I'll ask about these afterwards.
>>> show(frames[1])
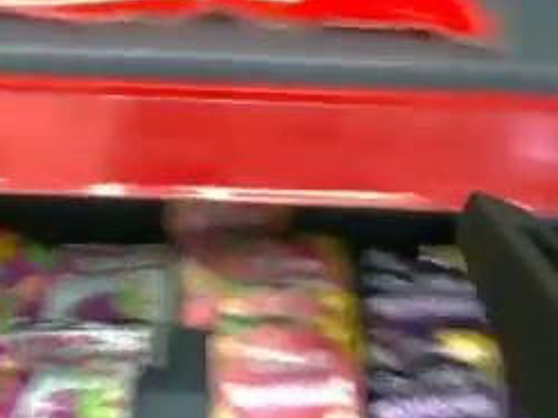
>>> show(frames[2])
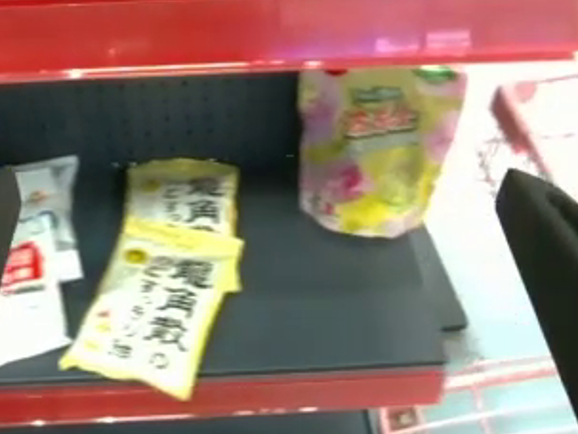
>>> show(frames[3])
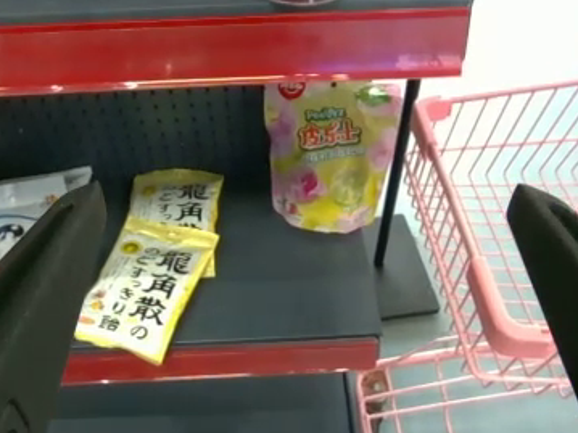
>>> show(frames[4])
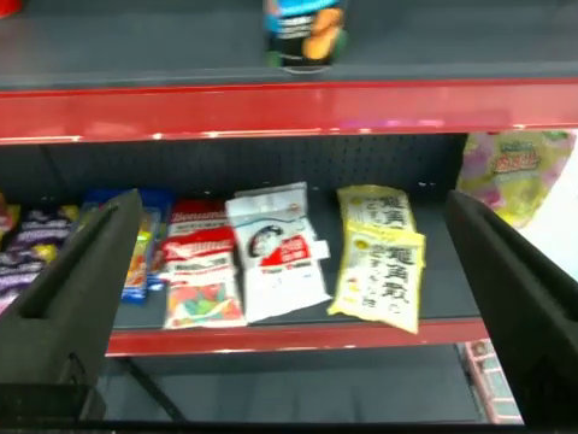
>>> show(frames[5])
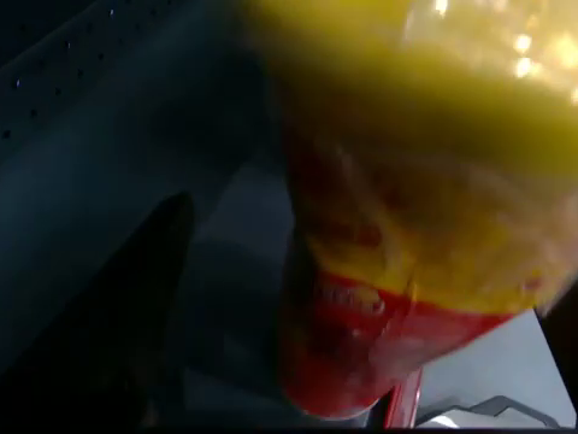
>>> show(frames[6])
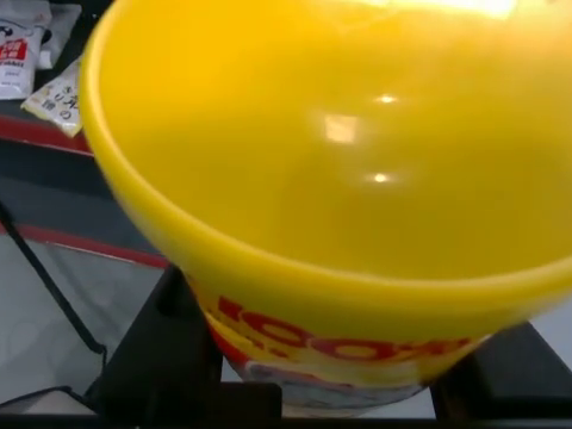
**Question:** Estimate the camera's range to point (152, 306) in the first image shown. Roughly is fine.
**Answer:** 64 cm.

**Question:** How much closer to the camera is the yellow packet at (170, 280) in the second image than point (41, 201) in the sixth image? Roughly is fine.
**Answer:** 41 cm.

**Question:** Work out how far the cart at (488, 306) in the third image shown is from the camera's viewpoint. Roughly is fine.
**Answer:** 41 cm.

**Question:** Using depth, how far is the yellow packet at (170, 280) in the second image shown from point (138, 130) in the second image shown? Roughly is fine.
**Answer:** 20 cm.

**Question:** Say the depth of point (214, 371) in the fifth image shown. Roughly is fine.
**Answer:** 21 cm.

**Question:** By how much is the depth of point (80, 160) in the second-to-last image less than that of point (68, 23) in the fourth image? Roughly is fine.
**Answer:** 9 cm.

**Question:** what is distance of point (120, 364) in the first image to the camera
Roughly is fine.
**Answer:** 58 cm.

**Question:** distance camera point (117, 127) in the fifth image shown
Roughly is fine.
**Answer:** 32 cm.

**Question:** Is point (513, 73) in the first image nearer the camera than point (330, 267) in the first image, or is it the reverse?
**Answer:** Point (513, 73) in the first image.

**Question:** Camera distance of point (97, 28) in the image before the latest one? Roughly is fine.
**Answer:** 34 cm.

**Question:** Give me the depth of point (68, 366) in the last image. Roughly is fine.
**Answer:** 97 cm.

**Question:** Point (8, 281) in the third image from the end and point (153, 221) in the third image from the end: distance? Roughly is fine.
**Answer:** 25 cm.

